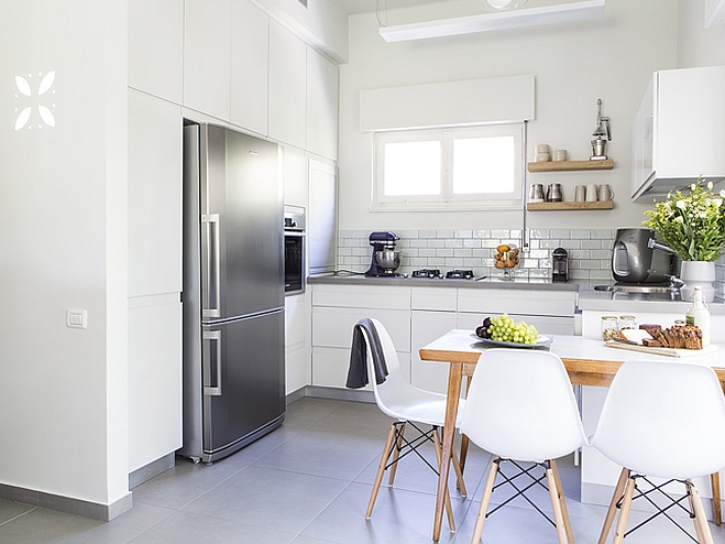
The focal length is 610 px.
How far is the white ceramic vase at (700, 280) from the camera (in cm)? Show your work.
Edge pixels: (707, 261), (707, 303)
Physical size ≈ 20.1 cm
Apparent size = 303 - 261 = 42 px
Depth = focal length * physical size / apparent size = 610 * 20.1 / 42 = 291.9 cm
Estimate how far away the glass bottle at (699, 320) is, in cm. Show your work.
Edge pixels: (702, 290), (702, 346)
Physical size ≈ 24.1 cm
Apparent size = 346 - 290 = 56 px
Depth = focal length * physical size / apparent size = 610 * 24.1 / 56 = 262.5 cm
